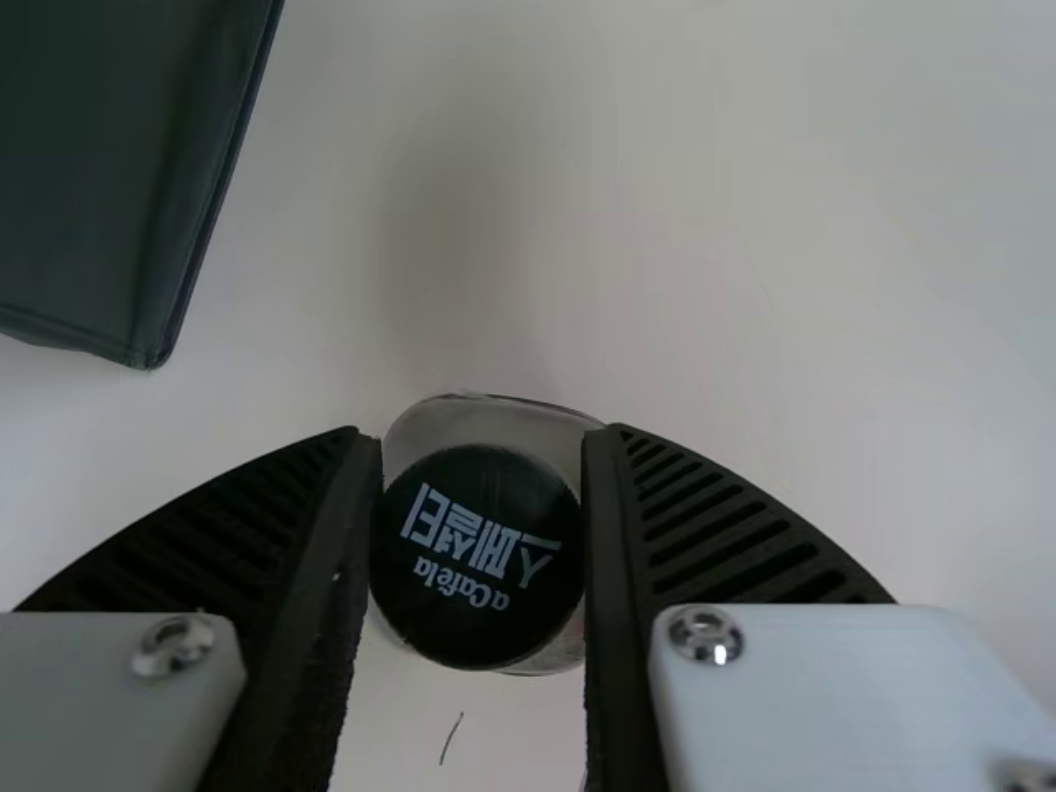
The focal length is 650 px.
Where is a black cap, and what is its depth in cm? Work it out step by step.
Pixel: (479, 532)
Endpoints: (476, 446), (476, 669)
Apparent size = 669 - 446 = 223 px
Actual size ~ 3.9 cm
Distance = focal length * actual size / apparent size = 650 * 3.9 / 223 = 11.4 cm
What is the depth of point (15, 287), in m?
0.243
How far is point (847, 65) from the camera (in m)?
0.278
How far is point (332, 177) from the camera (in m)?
0.305
